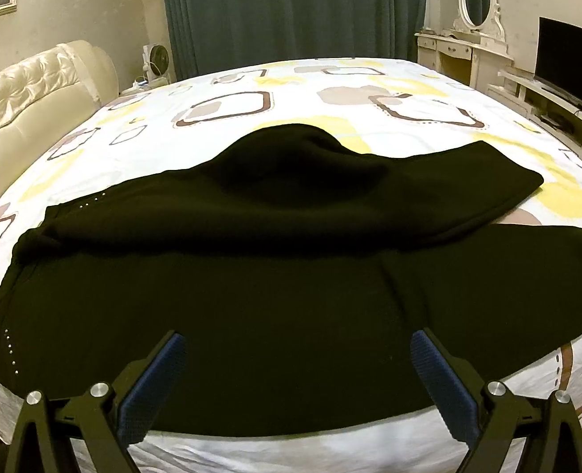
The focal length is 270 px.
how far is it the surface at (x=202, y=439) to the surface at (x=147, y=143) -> Measured in 3D, the distance from the surface at (x=202, y=439) to the surface at (x=147, y=143) is 0.564 m.
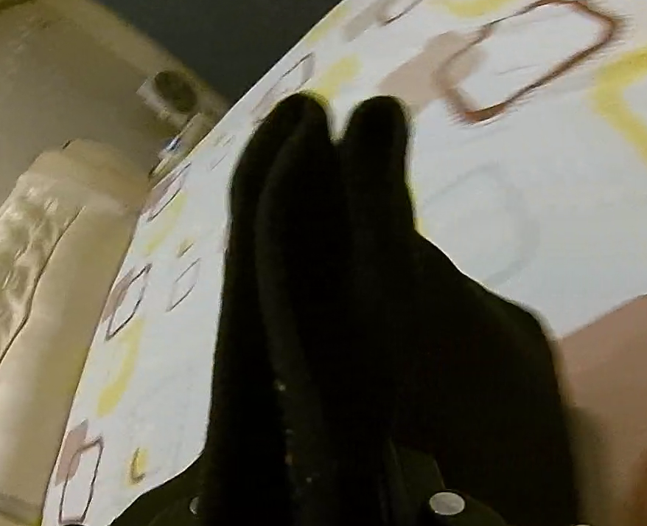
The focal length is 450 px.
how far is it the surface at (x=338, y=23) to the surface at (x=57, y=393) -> Measured in 3D, the distance from the surface at (x=338, y=23) to the surface at (x=57, y=393) is 1.367 m.
